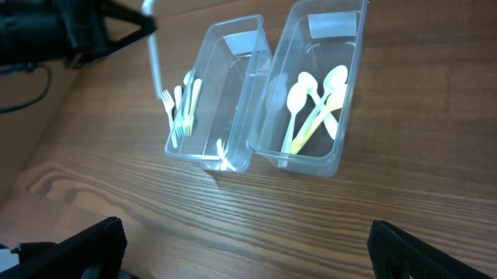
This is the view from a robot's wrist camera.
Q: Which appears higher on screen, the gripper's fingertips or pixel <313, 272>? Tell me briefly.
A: In the shot, the gripper's fingertips appear higher than pixel <313, 272>.
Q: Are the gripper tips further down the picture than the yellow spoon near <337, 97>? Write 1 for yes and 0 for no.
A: 1.
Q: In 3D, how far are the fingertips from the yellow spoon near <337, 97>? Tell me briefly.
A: That's about 398 millimetres.
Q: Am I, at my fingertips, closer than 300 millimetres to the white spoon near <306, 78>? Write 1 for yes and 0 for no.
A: 0
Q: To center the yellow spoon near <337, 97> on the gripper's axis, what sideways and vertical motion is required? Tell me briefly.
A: The gripper should go 158 millimetres right and 46 millimetres down.
